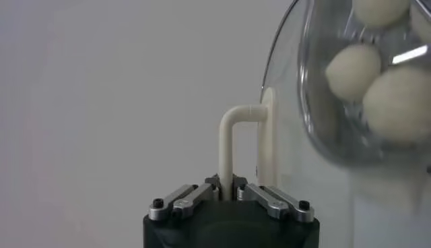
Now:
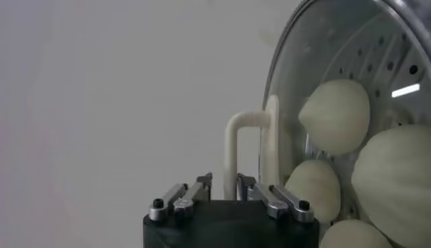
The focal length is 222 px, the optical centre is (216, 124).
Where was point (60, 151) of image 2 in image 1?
[97, 77]
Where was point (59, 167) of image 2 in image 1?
[97, 91]
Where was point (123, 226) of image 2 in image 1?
[160, 143]
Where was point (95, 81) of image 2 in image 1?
[125, 11]
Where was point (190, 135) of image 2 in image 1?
[220, 62]
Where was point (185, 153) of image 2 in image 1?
[215, 78]
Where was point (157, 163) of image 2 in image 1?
[189, 87]
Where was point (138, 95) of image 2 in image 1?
[168, 24]
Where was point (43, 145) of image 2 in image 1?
[81, 71]
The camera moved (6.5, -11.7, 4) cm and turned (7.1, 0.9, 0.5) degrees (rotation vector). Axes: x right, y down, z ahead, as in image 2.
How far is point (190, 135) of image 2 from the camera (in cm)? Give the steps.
Match in image 1: (220, 62)
Lens distortion: small
With the camera's turn undone = (220, 62) rotated by (-7.1, -0.9, -0.5) degrees = (216, 91)
Shift in y = 91 - 135 = -44 px
Pixels from centre = 91 - 124 = -33 px
Depth = (focal length * move down - pixels from centre * move ahead) / shift = (222 * (-11.7) - (-33) * 4) / (-44) = (-2597.4 - (-132)) / (-44) = -2465.4 / (-44) = 56.0 cm
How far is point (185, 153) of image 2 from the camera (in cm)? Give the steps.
Match in image 1: (215, 78)
Lens distortion: small
With the camera's turn undone = (215, 78) rotated by (-7.1, -0.9, -0.5) degrees = (211, 106)
Shift in y = 106 - 153 = -47 px
Pixels from centre = 106 - 124 = -18 px
Depth = (focal length * move down - pixels from centre * move ahead) / shift = (222 * (-11.7) - (-18) * 4) / (-47) = (-2597.4 - (-72)) / (-47) = -2525.4 / (-47) = 53.7 cm
